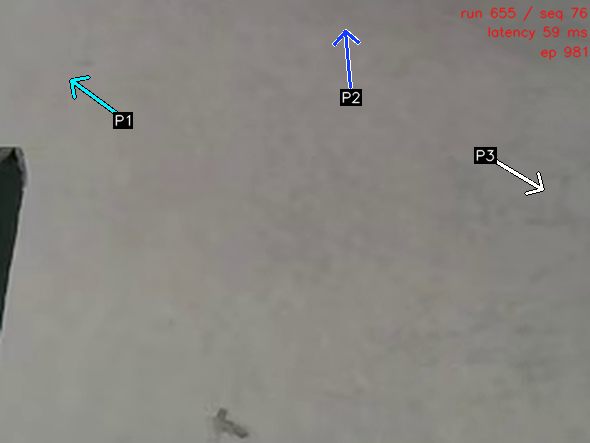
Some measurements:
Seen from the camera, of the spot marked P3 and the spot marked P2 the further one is the spot marked P2.
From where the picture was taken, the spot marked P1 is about 267 mm away.
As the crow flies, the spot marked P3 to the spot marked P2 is 83 mm.
